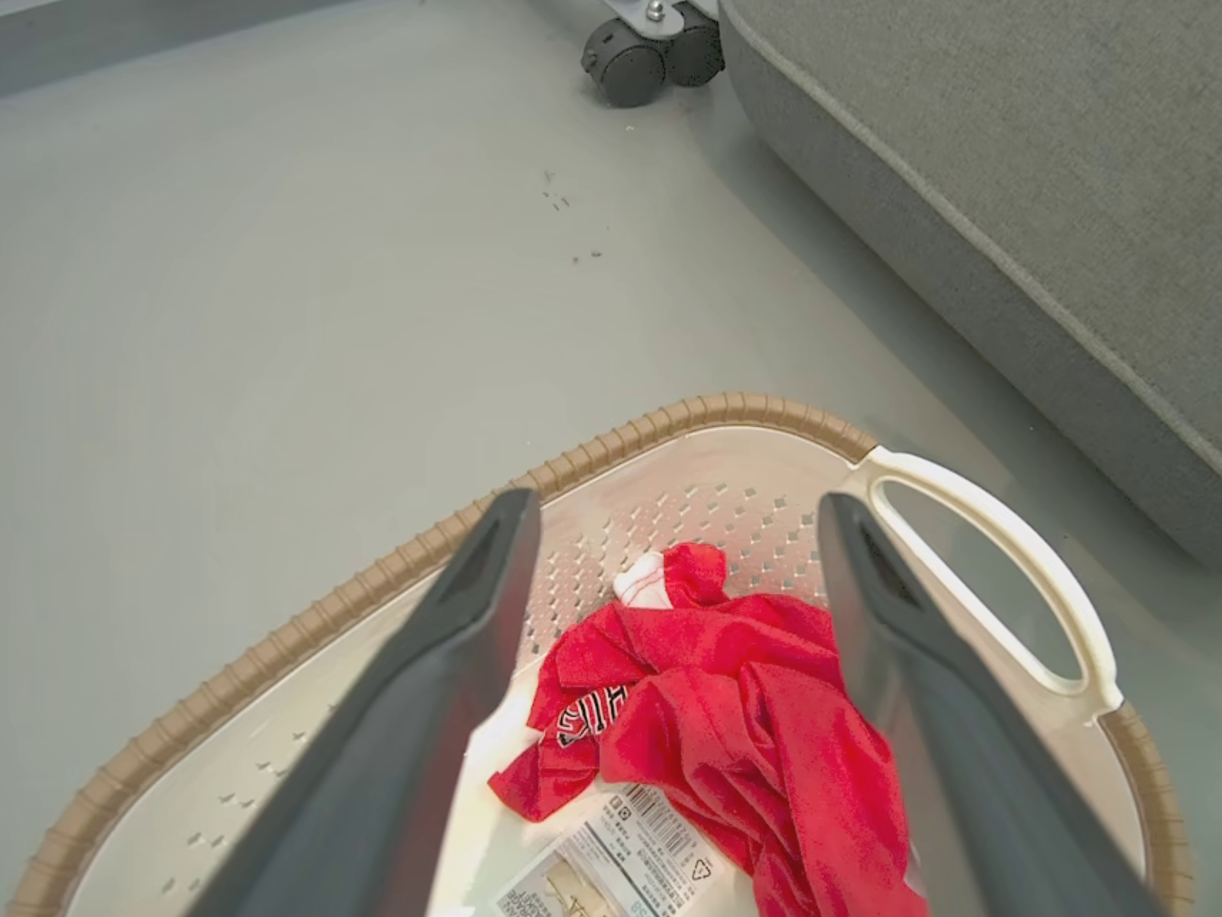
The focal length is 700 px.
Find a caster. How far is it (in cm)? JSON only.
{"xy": [623, 60], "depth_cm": 50.9}
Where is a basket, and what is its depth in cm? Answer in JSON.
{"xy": [718, 467], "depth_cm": 27.4}
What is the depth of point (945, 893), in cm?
6.6
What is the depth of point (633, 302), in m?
0.456
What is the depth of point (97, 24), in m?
0.445
